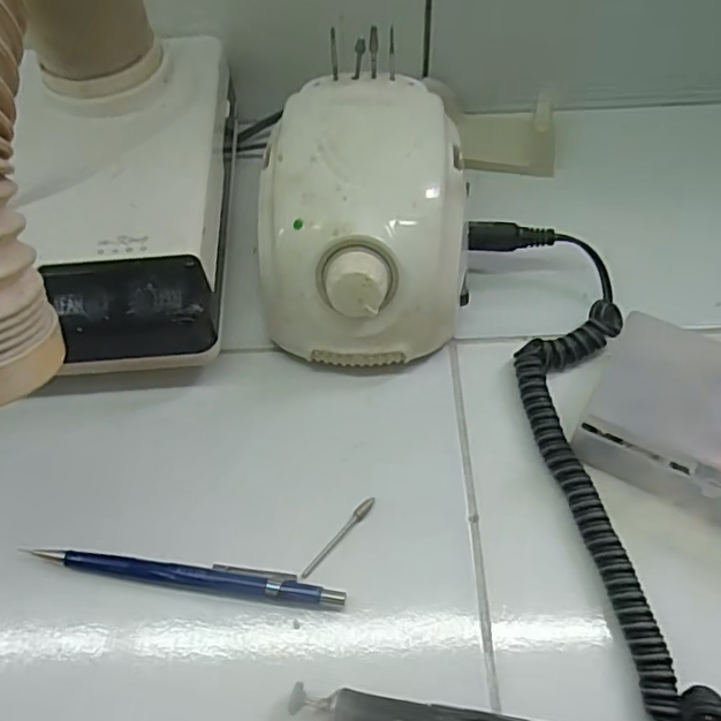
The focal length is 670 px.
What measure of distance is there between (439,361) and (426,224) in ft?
0.241

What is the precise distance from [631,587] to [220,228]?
255 millimetres

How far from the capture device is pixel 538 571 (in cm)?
28.3

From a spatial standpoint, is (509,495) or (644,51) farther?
(644,51)

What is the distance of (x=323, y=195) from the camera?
1.011 feet

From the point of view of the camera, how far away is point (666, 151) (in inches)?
21.32

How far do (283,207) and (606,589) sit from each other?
21.7 cm

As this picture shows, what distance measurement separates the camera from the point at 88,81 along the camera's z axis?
1.096 ft

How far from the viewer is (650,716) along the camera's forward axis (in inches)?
9.68

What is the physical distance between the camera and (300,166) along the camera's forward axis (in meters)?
0.314

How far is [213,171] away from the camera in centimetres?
34.3

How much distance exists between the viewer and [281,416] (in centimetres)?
32.7

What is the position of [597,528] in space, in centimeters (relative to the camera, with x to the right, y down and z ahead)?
(10.0, 7.1, 28.4)

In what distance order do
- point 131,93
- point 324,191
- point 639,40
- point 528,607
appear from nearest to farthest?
1. point 528,607
2. point 324,191
3. point 131,93
4. point 639,40

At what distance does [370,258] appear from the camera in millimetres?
297

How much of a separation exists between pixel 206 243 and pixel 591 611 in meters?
0.232

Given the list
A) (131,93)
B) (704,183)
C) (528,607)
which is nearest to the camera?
(528,607)

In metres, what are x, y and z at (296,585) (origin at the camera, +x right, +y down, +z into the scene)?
(-0.026, 0.093, 0.276)

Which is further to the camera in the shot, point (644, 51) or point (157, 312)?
point (644, 51)

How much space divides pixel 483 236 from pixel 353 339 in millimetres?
96

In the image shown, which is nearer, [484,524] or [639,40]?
[484,524]

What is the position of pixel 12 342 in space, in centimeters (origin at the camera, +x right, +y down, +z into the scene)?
(-10.8, -0.6, 20.8)

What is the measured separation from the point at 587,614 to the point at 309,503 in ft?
0.422
